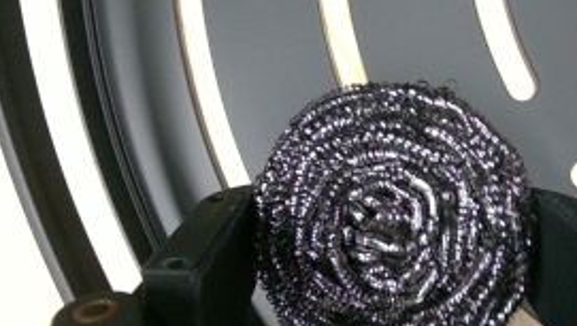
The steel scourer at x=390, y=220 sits 2.9 in from the camera.
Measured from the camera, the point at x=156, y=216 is 5.4 in away.
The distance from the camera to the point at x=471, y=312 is 2.8 in.
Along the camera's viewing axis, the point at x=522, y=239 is 2.8 in out.
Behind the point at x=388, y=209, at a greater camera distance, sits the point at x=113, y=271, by 2.8 in.
